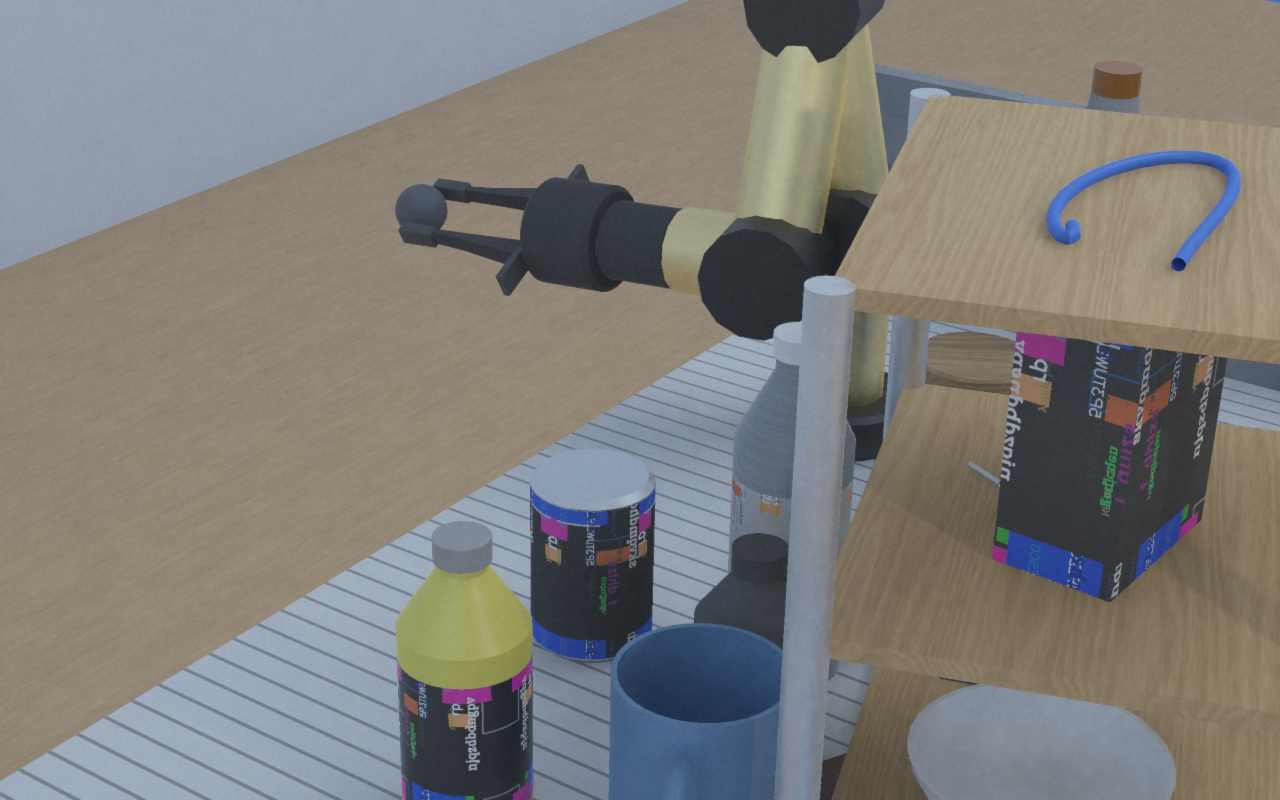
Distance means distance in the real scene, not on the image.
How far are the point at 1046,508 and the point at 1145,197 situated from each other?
15.1 cm

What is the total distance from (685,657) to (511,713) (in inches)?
3.74

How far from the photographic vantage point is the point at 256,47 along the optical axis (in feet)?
12.89

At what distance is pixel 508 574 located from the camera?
1.29m

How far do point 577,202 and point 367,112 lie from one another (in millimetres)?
2944

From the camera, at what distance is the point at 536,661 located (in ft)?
3.93

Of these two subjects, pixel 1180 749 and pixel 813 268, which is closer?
pixel 1180 749

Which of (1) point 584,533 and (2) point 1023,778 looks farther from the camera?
(1) point 584,533

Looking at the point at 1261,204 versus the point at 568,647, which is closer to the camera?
the point at 1261,204

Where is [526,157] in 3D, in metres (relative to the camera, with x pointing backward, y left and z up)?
(-4.116, 0.233, 0.498)

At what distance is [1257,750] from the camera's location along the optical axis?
1112 millimetres

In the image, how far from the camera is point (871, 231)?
87.9cm

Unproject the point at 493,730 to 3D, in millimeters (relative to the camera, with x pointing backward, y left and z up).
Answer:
(-1008, 74, -166)

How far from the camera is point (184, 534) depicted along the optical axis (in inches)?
105.93

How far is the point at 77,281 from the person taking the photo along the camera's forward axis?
11.407 ft

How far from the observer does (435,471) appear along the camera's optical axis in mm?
2867

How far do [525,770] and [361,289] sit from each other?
8.190 feet
